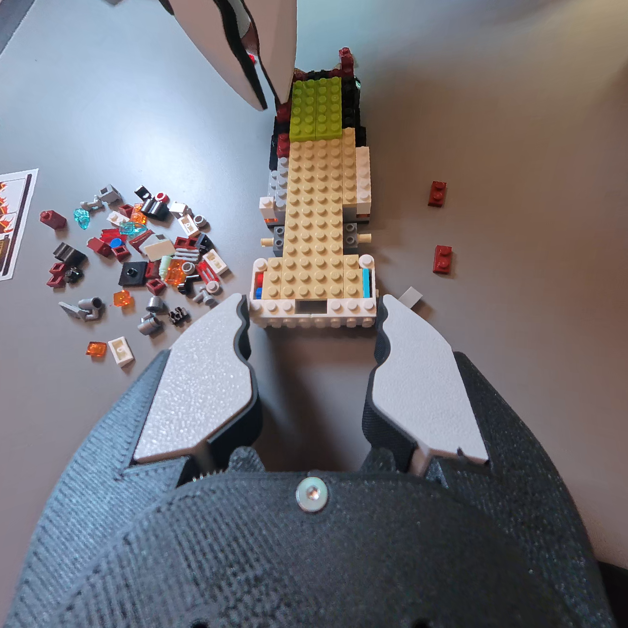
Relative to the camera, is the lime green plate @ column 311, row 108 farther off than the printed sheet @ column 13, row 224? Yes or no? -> no
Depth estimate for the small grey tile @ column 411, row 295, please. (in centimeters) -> 14.2 centimeters
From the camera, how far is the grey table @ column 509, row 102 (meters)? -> 0.180 meters
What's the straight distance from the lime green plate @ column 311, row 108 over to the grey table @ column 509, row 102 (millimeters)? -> 137 millimeters
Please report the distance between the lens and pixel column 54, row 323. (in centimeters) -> 16.7 centimeters
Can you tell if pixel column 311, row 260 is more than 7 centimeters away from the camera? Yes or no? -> yes
